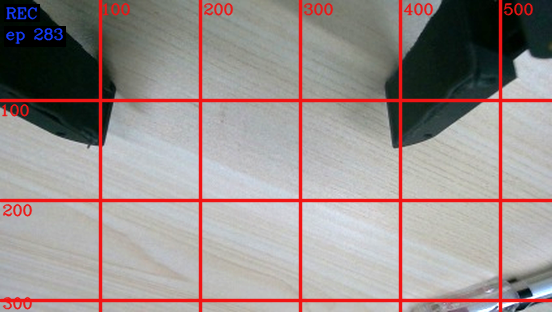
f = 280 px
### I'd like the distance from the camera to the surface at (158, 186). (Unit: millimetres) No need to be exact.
116 mm

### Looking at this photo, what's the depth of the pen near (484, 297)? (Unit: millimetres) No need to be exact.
138 mm

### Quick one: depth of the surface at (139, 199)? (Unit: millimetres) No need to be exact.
119 mm

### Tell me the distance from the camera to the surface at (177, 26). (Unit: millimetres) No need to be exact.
89 mm

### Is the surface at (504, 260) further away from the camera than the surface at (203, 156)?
Yes

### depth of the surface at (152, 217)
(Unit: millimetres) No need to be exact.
123 mm

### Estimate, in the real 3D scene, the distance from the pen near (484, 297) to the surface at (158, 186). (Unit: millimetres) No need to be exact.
163 mm

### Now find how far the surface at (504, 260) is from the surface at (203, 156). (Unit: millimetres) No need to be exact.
149 mm

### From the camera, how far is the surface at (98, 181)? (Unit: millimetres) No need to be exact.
115 mm

